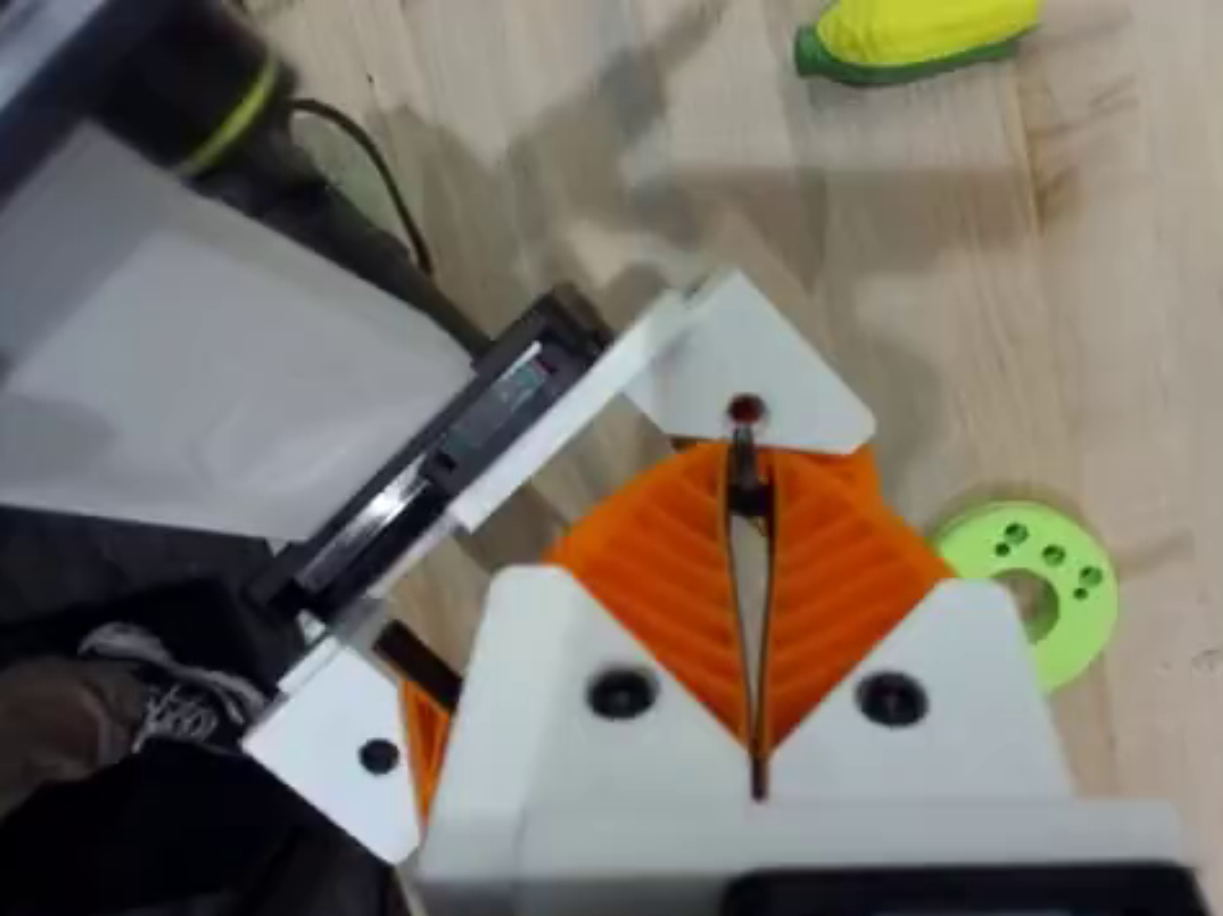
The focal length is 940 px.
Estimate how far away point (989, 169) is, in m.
0.379
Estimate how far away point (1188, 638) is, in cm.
42.9
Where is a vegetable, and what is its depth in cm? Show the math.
Location: (912, 39)
Opposite edges: (795, 43), (1015, 43)
Size in the image = 1015 - 795 = 220 px
Real size: about 8.3 cm
Depth = focal length * real size / size in the image = 940 * 8.3 / 220 = 35.5 cm
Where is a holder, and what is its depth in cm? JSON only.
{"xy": [1077, 605], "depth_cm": 40.5}
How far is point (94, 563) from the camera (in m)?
1.382
